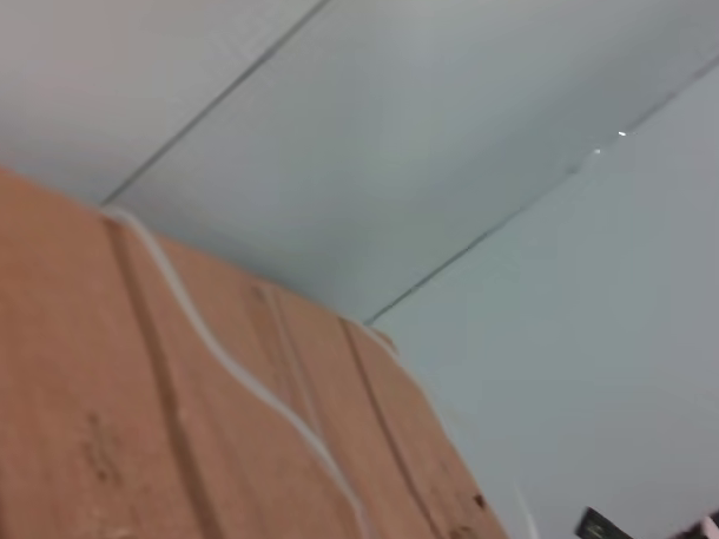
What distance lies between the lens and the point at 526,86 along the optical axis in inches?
29.77

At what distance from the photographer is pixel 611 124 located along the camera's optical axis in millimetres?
804

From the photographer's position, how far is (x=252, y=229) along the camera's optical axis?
2.560ft

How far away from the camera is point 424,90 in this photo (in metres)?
0.730

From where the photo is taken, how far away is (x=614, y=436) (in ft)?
2.463

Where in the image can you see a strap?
(244, 378)

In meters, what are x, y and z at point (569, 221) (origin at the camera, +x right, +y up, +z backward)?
(0.238, 0.055, -0.820)

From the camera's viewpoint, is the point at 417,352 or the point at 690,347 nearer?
the point at 690,347

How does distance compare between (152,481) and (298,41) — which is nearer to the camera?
(152,481)

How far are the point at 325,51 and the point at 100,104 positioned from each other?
0.692 feet

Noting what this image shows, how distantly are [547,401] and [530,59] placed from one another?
14.29 inches

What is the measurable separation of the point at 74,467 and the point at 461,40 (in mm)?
590

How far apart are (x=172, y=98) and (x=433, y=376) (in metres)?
0.432

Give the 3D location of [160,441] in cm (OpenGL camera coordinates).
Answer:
(-7.5, -6.5, -27.0)

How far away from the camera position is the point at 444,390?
2.774 ft

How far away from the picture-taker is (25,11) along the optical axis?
57.9cm

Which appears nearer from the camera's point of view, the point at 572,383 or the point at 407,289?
the point at 572,383

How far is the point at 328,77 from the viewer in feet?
2.277
